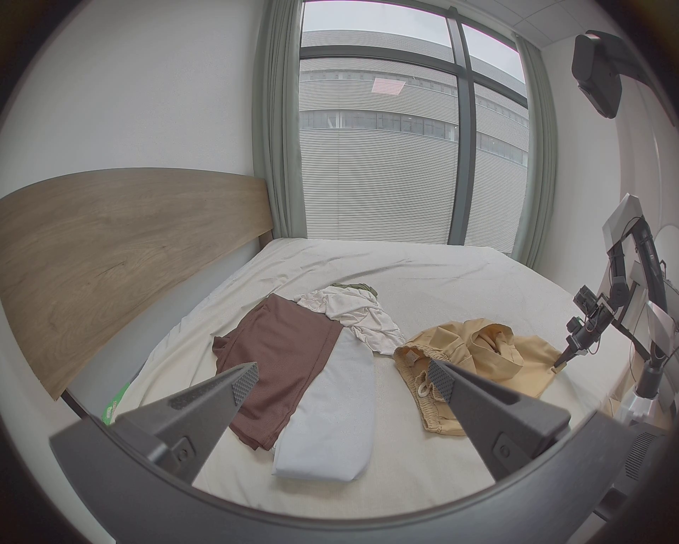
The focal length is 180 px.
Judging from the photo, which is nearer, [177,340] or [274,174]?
[177,340]

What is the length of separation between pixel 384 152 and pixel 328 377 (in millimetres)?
1524

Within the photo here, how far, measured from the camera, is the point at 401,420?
267 mm

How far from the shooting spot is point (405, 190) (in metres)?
1.369

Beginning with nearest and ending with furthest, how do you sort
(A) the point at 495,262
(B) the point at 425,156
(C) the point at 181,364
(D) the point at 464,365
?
1. (D) the point at 464,365
2. (C) the point at 181,364
3. (A) the point at 495,262
4. (B) the point at 425,156

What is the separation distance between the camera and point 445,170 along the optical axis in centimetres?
129.5

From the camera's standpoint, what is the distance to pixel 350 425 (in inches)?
9.94

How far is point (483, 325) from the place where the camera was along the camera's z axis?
34.9cm

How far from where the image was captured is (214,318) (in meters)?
0.483

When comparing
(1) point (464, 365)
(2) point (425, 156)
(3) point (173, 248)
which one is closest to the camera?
(1) point (464, 365)

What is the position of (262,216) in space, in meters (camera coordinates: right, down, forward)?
(-0.530, -0.381, 1.182)

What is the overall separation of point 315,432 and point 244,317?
1.037ft

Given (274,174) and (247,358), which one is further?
(274,174)

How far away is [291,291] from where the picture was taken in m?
0.671

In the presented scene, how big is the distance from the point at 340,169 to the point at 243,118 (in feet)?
2.605

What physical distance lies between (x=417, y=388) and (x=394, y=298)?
1.213ft

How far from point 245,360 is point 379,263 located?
78.3 centimetres

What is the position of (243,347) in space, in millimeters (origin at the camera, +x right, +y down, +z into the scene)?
(-200, 158, 342)

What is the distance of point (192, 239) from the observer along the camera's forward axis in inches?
22.26

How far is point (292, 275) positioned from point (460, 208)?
1479 millimetres

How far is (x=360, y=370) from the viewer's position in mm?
370

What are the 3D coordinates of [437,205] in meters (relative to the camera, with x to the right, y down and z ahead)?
(0.856, -0.571, 1.412)

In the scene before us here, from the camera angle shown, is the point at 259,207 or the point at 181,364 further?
the point at 259,207
